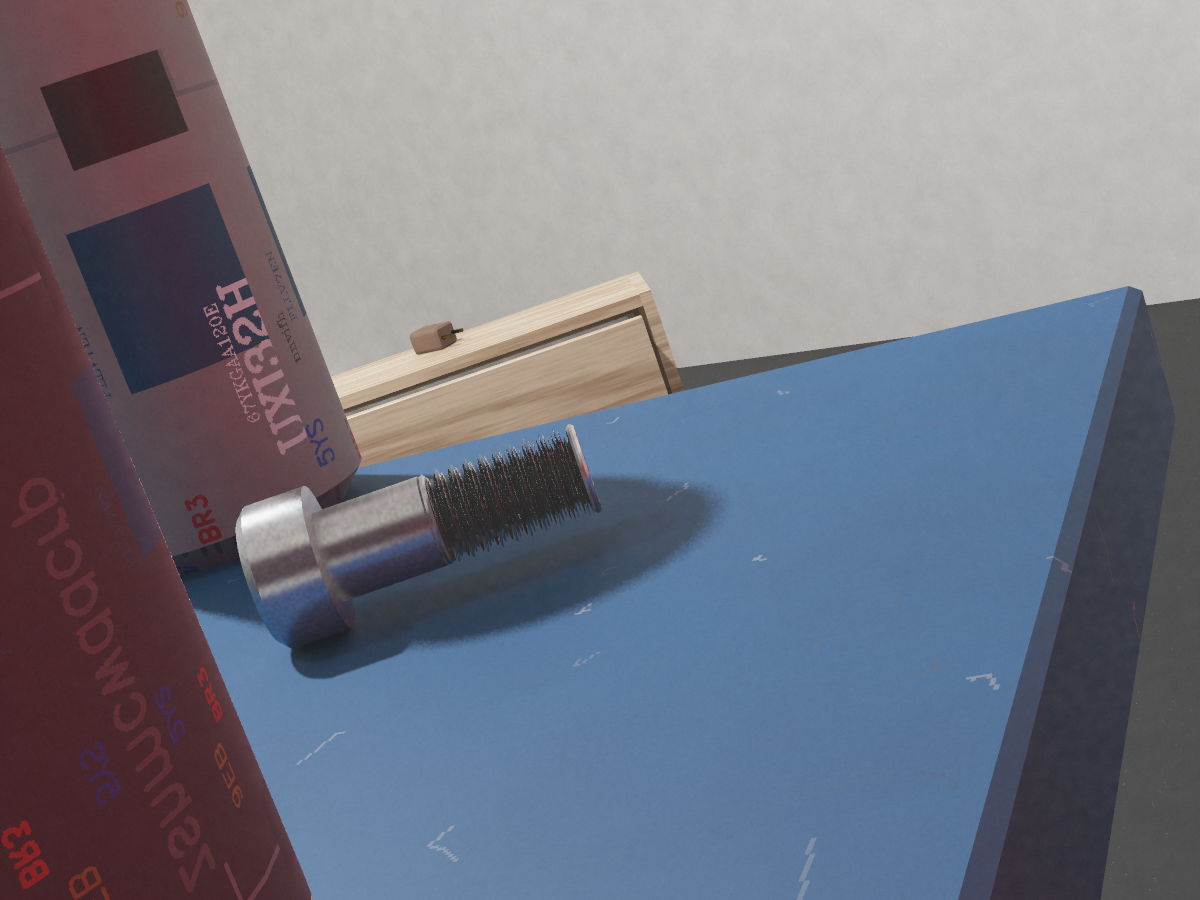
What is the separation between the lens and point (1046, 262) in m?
3.96

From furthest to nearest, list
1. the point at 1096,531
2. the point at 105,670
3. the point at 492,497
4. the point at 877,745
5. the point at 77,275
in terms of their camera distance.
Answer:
the point at 77,275
the point at 492,497
the point at 1096,531
the point at 877,745
the point at 105,670

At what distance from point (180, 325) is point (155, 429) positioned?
0.070 ft

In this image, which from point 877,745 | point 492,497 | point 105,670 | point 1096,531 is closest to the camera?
point 105,670

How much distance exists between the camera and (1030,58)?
12.454ft

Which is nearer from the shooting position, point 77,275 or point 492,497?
point 492,497

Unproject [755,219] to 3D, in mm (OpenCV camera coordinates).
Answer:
(379, -562, 4418)

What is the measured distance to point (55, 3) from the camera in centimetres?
34.0

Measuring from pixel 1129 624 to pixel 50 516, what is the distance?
6.59 inches

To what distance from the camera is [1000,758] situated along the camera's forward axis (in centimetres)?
18.5

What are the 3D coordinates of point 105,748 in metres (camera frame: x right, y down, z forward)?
(-0.039, 0.023, 0.142)

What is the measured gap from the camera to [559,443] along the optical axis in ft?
0.97

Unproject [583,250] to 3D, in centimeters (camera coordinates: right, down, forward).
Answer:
(-4.4, -53.1, 481.9)

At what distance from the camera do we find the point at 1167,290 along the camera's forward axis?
3.81 meters

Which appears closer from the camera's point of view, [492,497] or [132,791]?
[132,791]

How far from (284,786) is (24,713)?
0.11m

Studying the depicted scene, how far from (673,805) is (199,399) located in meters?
0.19

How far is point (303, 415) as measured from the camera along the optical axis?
0.37 meters

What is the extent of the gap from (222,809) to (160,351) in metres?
0.21

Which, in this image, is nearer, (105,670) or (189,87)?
(105,670)

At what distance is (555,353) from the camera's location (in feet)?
6.26

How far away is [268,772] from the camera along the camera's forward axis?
0.25m

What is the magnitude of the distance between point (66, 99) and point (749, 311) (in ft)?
13.90
